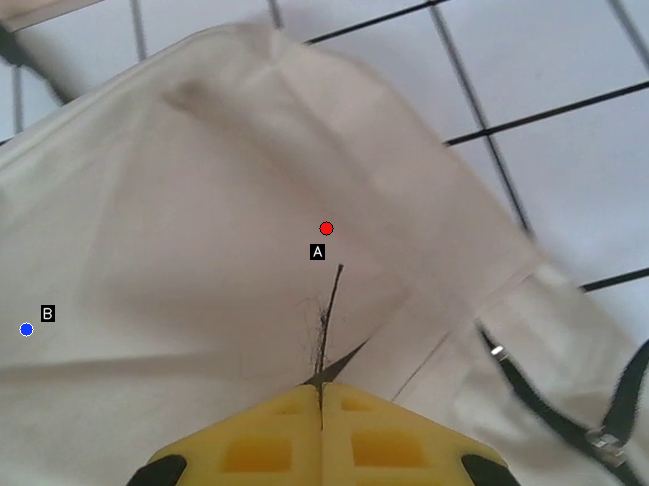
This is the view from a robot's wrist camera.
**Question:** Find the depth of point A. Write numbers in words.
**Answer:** Twenty-five centimetres.

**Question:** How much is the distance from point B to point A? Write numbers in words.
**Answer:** Eighteen centimetres.

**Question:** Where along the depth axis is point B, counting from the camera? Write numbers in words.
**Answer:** Twenty-five centimetres.

